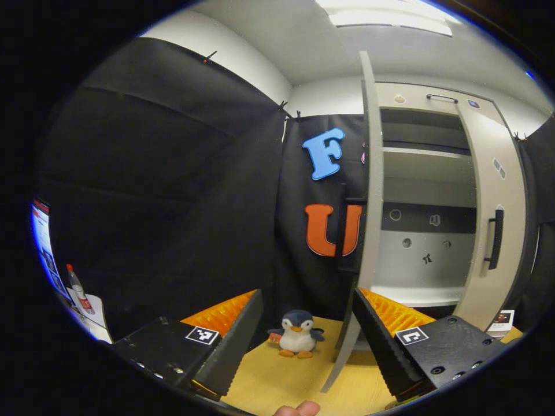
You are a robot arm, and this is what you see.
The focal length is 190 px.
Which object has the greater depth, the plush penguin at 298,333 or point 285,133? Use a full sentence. Checking the plush penguin at 298,333 against point 285,133, the farther from the camera turns out to be point 285,133.
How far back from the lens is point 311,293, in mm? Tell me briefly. Point 311,293 lies at roughly 898 mm from the camera.
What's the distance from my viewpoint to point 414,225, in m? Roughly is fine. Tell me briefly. The camera sees point 414,225 at a depth of 0.51 m.
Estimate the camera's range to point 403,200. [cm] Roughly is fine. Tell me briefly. The z-distance from the camera to point 403,200 is 54 cm.
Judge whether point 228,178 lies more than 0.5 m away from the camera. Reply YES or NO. YES
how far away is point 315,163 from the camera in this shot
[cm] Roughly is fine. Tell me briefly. Point 315,163 lies at roughly 99 cm from the camera.
